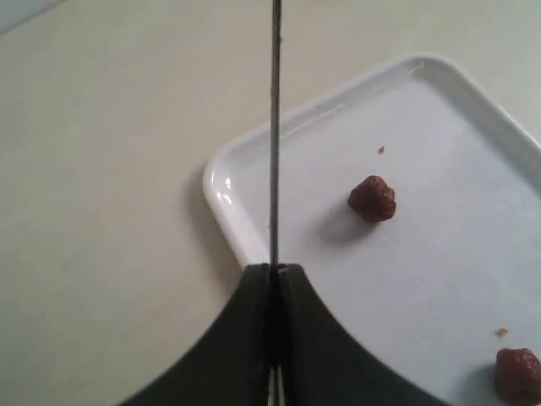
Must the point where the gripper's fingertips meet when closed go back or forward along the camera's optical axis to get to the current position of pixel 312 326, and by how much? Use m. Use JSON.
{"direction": "back", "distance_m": 0.037}

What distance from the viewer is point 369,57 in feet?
1.000

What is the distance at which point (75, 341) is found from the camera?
229mm

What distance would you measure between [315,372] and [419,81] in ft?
0.859

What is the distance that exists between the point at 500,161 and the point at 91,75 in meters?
0.288

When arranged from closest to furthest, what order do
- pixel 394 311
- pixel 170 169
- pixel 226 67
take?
pixel 394 311 < pixel 170 169 < pixel 226 67

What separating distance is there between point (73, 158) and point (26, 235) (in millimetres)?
57

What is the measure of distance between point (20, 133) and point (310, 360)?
294 millimetres

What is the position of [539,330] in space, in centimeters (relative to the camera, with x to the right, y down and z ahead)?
(13.9, 7.5, 21.6)

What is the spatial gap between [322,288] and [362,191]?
59mm

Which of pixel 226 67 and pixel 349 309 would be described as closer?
pixel 349 309

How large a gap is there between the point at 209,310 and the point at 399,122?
16.9cm

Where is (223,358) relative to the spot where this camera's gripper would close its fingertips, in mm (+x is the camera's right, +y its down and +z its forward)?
(-9, -2, -48)

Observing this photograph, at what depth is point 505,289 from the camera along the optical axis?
0.741 ft

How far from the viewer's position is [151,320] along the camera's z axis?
231mm

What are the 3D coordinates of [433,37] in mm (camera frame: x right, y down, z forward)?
(121, -108, 310)

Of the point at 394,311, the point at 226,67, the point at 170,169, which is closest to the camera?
the point at 394,311

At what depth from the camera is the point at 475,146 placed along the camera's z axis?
0.867 feet

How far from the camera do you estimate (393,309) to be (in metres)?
0.225

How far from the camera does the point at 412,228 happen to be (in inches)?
9.59

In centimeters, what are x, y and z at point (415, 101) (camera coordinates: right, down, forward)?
(9.9, -5.5, 28.2)

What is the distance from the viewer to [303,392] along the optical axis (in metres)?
0.061

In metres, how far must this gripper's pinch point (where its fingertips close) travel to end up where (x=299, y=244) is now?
0.125

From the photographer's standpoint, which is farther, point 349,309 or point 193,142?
point 193,142

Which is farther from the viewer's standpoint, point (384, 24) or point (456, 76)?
point (384, 24)

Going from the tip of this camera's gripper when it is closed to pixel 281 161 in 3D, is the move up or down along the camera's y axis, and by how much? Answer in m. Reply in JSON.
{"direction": "up", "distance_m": 0.046}

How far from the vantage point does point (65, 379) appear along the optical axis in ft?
0.724
